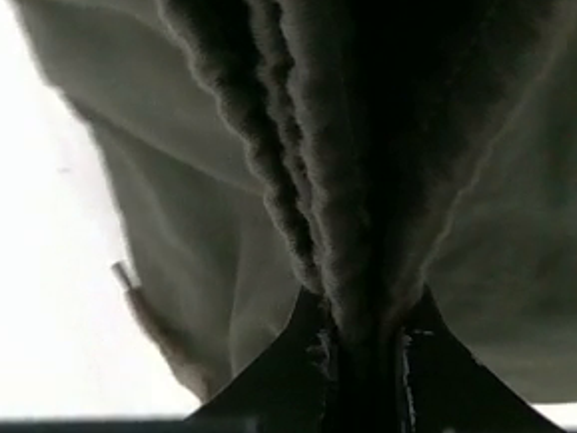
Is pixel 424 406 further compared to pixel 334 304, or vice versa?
pixel 334 304

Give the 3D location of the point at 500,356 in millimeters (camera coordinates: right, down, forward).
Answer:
(82, 55, 307)

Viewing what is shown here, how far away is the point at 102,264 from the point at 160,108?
8.3 centimetres

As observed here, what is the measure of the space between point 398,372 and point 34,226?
0.277 meters

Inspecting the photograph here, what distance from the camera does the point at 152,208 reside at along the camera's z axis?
314mm

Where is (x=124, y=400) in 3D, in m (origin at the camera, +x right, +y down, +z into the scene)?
(-0.071, 0.080, 0.362)

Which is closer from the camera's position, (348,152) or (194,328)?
(348,152)

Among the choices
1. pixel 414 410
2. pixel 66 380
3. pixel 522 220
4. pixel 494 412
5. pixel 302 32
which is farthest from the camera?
pixel 66 380

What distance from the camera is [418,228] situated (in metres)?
0.114

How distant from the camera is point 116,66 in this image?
29.6 cm

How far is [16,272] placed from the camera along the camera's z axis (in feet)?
1.178

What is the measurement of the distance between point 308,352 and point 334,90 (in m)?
0.035

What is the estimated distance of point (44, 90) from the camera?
32.4 centimetres

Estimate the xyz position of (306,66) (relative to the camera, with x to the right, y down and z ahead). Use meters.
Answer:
(0.002, -0.020, 0.108)

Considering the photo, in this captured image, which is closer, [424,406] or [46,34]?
[424,406]

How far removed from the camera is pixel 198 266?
0.313 meters

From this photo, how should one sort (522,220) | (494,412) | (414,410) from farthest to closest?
(522,220) > (414,410) > (494,412)

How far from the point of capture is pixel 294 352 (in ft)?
0.347

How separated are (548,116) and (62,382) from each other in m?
0.239

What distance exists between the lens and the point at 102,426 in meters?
0.040

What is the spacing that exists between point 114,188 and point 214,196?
0.045 meters

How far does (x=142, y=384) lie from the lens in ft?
1.168
